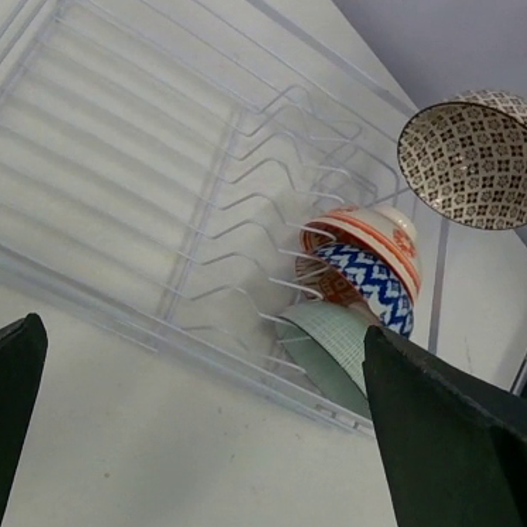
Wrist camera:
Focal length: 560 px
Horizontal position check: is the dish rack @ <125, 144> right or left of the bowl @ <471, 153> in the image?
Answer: left
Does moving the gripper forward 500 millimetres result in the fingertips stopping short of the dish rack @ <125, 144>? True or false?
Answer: false
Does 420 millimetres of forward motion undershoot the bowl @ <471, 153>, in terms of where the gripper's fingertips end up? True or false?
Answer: false
